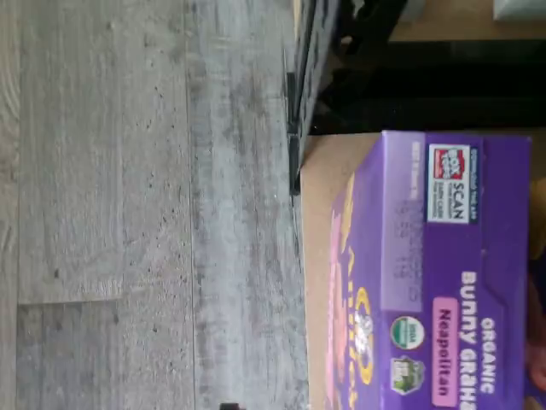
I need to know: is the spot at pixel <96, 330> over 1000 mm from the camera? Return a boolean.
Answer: false
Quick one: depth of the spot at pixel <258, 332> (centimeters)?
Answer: 42.5 cm
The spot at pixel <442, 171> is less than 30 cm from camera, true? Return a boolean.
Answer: true
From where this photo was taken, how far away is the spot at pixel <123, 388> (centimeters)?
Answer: 41.5 cm
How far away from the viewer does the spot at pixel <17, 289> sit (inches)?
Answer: 16.7 in
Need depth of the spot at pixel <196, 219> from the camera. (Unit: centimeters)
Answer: 43.6 cm
